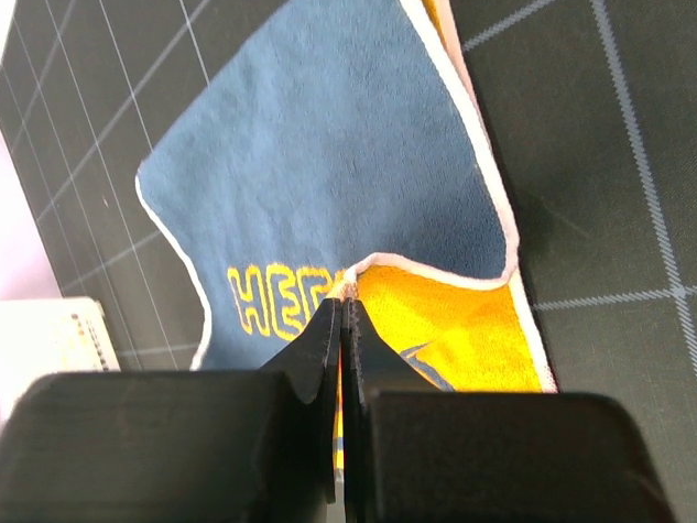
Say the depth of point x=587, y=387. -> 172 millimetres.
Camera-wise, point x=558, y=96 or point x=295, y=376, which is closer? -> Point x=295, y=376.
Give the depth of point x=670, y=108 relative to the camera. -> 133 millimetres.
Less than 130 millimetres from the camera: is that where point x=383, y=290 is? True or false? -> False.
From where this photo was taken, how far away is point x=489, y=333? -> 189 millimetres.
how far away is point x=50, y=98 from the camera in this shot -> 476 millimetres.
So how far is point x=295, y=376 from point x=50, y=98? -> 549 millimetres.
